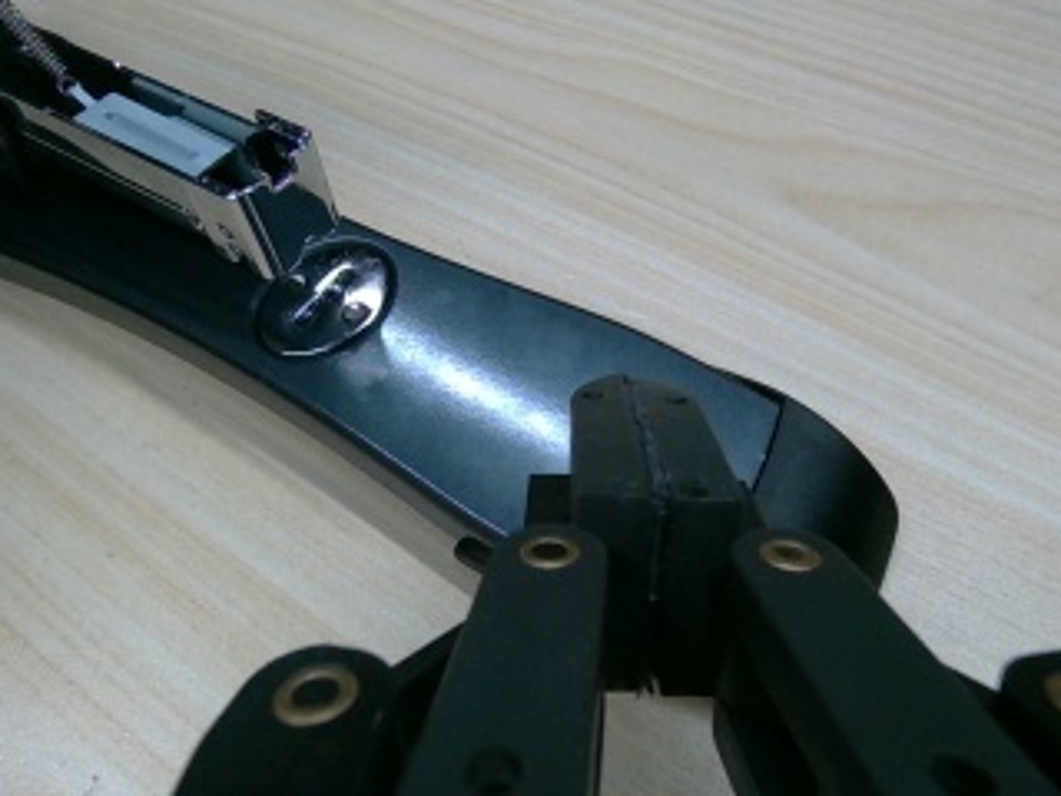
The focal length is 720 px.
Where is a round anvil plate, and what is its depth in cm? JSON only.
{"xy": [326, 300], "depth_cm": 13.1}
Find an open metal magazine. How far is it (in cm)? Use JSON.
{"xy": [200, 140], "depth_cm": 12.0}
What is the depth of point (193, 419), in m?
0.14
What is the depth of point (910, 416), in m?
0.14
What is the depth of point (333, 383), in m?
0.12
